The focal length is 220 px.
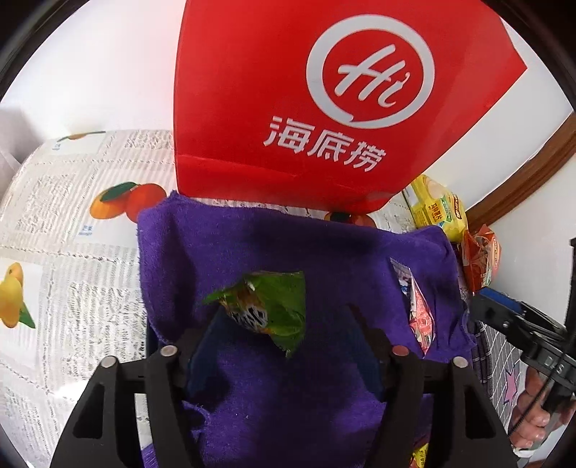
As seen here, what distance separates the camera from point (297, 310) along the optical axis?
0.414 ft

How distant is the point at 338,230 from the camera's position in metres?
0.19

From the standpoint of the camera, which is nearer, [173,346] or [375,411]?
[173,346]

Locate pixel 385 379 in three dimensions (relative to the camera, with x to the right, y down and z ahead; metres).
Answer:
(0.036, 0.046, 0.063)

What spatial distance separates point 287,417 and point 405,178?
0.23 meters

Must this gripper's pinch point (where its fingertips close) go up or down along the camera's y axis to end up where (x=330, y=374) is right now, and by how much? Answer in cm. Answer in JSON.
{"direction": "down", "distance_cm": 6.6}

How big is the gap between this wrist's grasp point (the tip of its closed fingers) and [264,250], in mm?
58

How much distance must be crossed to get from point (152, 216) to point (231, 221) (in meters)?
0.06

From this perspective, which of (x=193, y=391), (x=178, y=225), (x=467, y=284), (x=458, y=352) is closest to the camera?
(x=193, y=391)

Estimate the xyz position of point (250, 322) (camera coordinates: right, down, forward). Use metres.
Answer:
(-0.020, 0.043, 0.126)

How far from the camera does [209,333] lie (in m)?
0.09

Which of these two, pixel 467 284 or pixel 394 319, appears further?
pixel 467 284

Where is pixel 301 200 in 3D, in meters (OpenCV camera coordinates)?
(0.016, -0.049, 0.214)

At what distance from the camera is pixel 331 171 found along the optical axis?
17.4 cm

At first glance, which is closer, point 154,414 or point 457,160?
point 154,414

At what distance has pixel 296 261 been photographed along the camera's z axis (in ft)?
0.61

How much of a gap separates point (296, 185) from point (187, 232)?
0.10m

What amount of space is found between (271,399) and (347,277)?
0.421ft

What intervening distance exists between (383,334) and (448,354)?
0.726 ft

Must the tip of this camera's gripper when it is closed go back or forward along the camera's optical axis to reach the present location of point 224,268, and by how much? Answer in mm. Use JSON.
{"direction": "forward", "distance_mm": 35}

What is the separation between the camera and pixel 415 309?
190mm

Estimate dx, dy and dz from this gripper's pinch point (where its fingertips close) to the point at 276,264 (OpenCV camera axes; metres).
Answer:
(-0.006, -0.024, 0.049)

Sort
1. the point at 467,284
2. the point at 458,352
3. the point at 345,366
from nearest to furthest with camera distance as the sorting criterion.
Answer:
the point at 345,366 → the point at 458,352 → the point at 467,284

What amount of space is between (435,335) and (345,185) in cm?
21.3

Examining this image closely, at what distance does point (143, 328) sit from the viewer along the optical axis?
5.09 inches

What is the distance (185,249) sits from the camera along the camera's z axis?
150 mm

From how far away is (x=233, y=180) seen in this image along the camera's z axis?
0.18 meters
